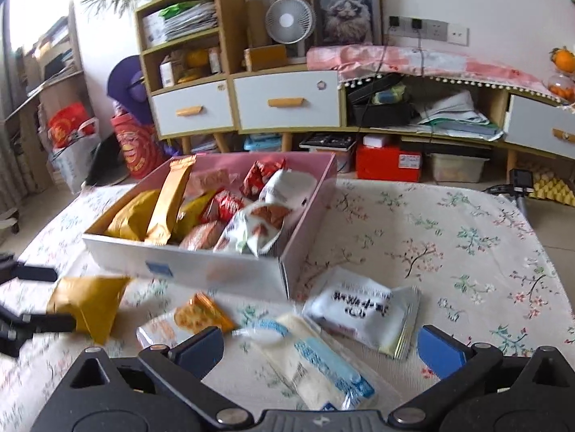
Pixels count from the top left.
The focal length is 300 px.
If the robot clears objects from right to left in the image, which does it pick first, the orange packet @ (166, 208) or the white packet @ (348, 303)?
A: the white packet
B: the orange packet
A
If things can only be pushed rightward in the camera's view, which of the orange packet @ (166, 208) or the white packet @ (348, 303) should be pushed to widen the gap between them?
A: the white packet
B: the orange packet
A
